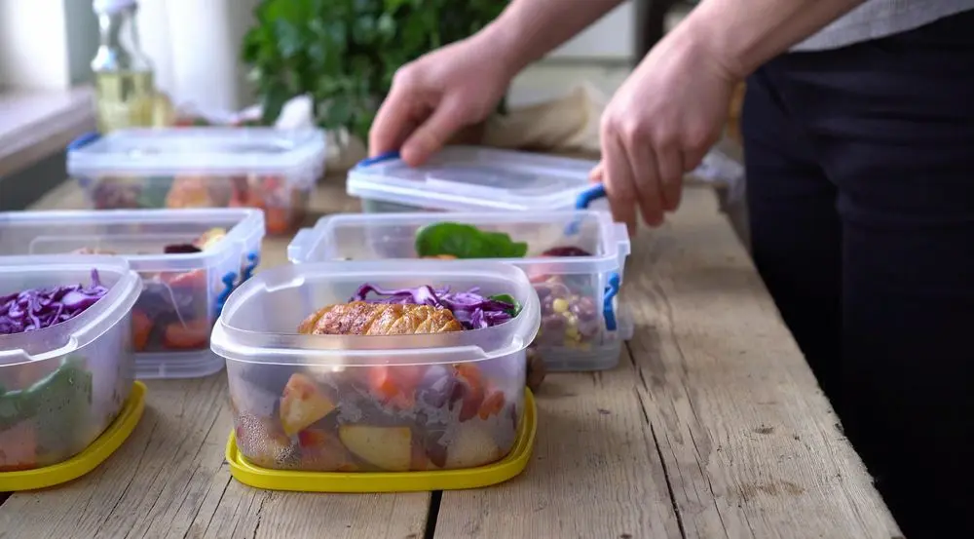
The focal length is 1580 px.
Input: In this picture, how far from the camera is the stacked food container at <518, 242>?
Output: In this image, the depth of the stacked food container at <518, 242> is roughly 1020 millimetres.
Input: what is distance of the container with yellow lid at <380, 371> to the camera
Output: Relative to the camera, the container with yellow lid at <380, 371> sits at a depth of 748 millimetres.
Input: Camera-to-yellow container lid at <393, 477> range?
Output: From where the picture was taken, the yellow container lid at <393, 477> is about 762 millimetres away.
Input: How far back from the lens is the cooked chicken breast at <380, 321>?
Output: The distance from the camera to the cooked chicken breast at <380, 321> is 779 millimetres.
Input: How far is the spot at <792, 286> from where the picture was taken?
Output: The estimated depth of the spot at <792, 286> from the camera is 1202 millimetres.
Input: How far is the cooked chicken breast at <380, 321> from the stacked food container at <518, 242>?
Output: The real-world distance between the cooked chicken breast at <380, 321> and the stacked food container at <518, 242> is approximately 255 millimetres.
